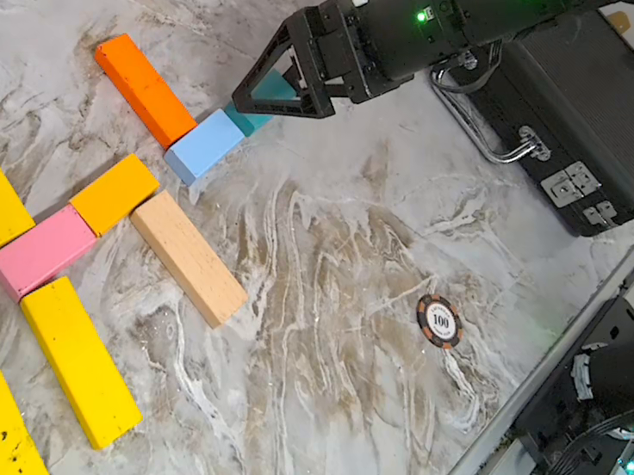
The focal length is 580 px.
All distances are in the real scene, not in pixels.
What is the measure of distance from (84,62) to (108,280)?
0.163 m

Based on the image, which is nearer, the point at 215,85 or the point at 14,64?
the point at 14,64

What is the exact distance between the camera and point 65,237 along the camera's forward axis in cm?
32.9

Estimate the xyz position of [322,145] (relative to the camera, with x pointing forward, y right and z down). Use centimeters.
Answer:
(50.4, 0.0, -7.3)

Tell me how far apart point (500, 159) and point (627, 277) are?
0.165m

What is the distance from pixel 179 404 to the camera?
0.351 metres

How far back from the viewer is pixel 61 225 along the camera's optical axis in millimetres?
330

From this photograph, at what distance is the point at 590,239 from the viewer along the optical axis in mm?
652

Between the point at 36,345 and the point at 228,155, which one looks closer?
the point at 36,345

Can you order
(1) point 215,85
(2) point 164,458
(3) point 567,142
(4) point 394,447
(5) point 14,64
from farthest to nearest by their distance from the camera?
(3) point 567,142 > (1) point 215,85 > (4) point 394,447 > (5) point 14,64 > (2) point 164,458

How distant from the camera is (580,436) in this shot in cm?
50.5

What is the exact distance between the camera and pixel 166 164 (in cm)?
41.0

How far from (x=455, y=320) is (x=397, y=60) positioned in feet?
0.685

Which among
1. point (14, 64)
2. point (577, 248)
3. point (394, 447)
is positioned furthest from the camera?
point (577, 248)

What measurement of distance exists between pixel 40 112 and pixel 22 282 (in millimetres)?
124

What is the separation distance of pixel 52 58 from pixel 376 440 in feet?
1.110

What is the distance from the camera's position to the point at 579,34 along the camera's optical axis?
665 millimetres

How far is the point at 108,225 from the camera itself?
349 mm

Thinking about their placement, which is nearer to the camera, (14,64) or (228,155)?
(14,64)

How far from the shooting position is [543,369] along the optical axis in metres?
0.543

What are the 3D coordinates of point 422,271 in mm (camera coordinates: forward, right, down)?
(511, 77, 24)

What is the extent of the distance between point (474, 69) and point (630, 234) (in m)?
0.235

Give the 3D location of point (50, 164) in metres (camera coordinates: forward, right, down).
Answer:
(0.356, -0.178, -0.044)
